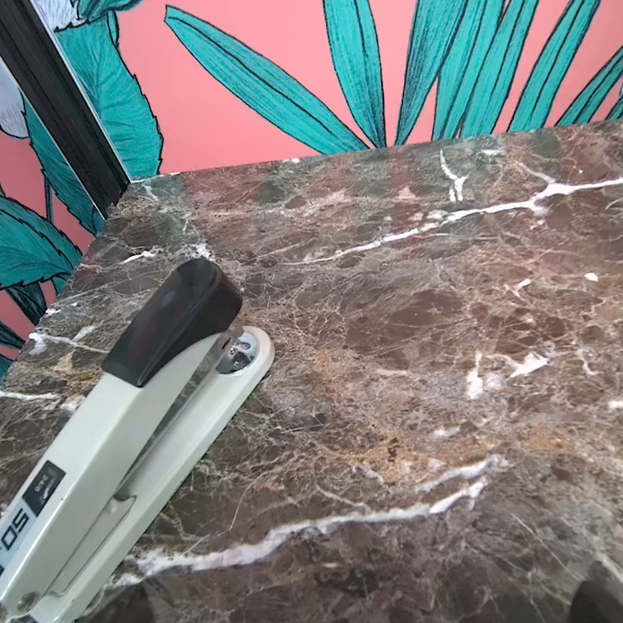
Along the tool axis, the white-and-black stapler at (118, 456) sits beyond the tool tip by 8 centimeters.
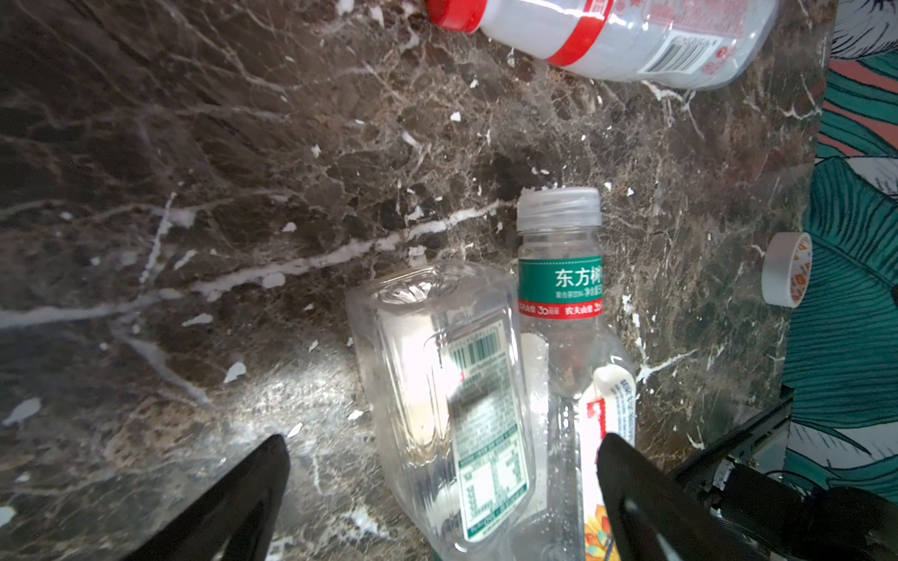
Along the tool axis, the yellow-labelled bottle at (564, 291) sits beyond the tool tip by 7 centimeters.
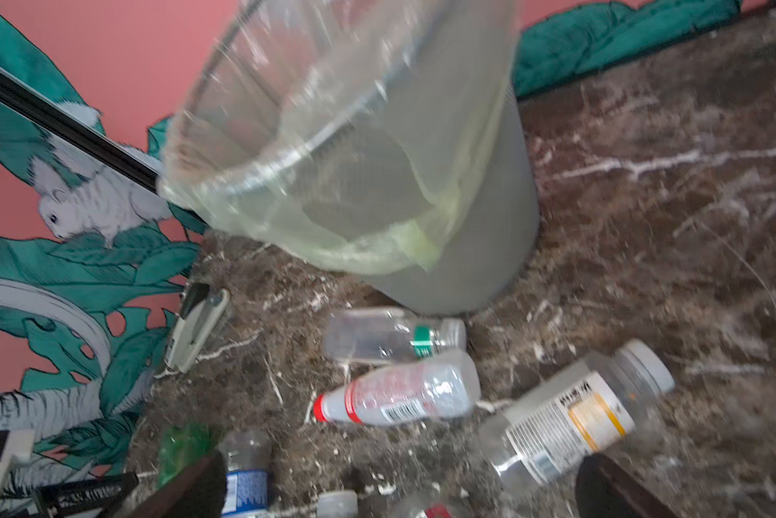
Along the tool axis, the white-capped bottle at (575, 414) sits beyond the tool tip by 13 centimeters.
